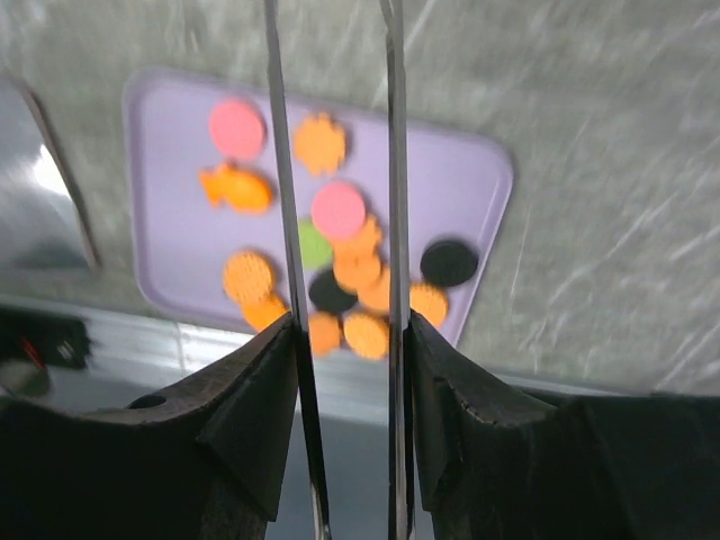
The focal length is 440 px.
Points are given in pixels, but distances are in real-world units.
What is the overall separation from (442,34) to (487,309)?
23.1cm

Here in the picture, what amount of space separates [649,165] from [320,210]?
25.6cm

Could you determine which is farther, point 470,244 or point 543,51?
point 470,244

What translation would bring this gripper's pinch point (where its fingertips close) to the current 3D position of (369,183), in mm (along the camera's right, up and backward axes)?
(6, 86, -209)

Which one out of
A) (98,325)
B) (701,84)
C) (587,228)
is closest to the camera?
(701,84)

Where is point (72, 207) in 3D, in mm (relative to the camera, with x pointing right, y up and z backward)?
(-271, 55, -401)

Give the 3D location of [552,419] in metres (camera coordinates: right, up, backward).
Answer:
(0.016, -0.013, -0.039)

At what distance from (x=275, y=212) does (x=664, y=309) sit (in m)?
0.350

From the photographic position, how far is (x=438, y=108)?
0.329 metres

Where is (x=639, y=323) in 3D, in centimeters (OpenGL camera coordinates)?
(24.3, -5.0, -39.4)

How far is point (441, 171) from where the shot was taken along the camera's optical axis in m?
0.347

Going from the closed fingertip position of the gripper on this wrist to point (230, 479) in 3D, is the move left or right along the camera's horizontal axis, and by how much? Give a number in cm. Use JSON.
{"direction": "left", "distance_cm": 1.8}

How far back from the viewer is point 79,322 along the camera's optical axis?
1.518ft

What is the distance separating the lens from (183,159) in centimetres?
36.7

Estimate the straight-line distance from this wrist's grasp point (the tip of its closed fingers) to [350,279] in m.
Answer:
0.229

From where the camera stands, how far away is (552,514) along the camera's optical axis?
0.039 metres

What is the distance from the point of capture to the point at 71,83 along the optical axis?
35.1 centimetres

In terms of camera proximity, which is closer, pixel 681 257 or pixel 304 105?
pixel 304 105

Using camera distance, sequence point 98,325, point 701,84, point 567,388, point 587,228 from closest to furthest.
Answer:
point 701,84
point 587,228
point 567,388
point 98,325

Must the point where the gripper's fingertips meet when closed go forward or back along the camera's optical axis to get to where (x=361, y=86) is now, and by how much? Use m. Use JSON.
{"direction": "forward", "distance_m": 0.179}

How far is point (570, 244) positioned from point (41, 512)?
38.5 centimetres

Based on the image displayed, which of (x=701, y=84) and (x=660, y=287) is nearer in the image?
(x=701, y=84)

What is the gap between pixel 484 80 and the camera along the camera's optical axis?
1.041 ft

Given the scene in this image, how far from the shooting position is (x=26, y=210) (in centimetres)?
41.0

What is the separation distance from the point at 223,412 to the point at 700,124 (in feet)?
1.243

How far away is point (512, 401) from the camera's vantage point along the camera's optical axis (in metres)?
0.075

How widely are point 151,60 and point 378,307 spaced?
0.874ft
